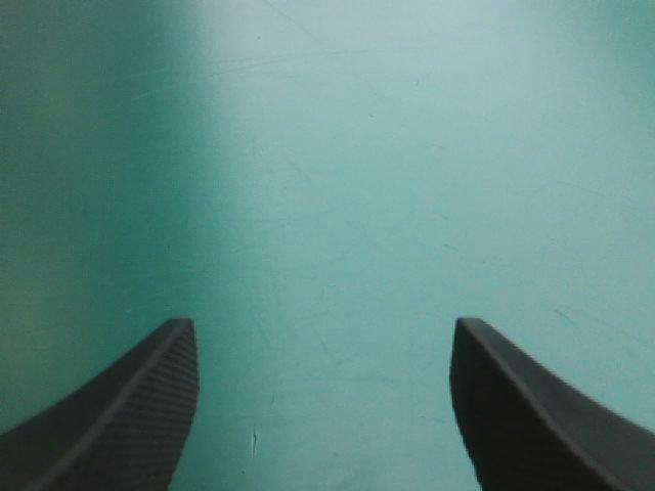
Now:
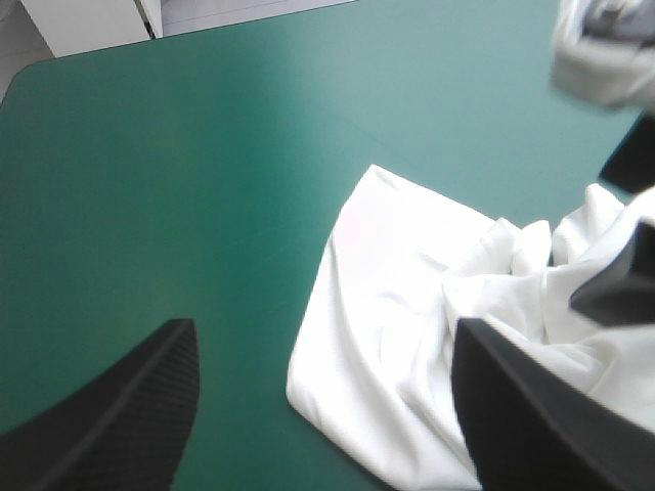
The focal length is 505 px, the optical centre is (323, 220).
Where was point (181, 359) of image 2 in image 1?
on the gripper
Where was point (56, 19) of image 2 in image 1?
out of view
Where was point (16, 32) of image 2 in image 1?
out of view
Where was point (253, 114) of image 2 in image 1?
out of view
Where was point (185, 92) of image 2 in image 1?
out of view
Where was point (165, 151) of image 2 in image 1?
out of view
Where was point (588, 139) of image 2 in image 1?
[491, 26]
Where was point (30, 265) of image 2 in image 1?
out of view
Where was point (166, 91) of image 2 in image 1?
out of view
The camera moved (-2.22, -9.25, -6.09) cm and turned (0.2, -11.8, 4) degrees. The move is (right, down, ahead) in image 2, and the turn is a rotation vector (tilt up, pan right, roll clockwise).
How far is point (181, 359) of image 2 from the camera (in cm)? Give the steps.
In image 1: it moves with the camera, so can't triangulate
Depth by eye ~ 10.6 cm
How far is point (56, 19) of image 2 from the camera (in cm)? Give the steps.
In image 1: out of view, so can't triangulate
Depth by eye ~ 201.6 cm
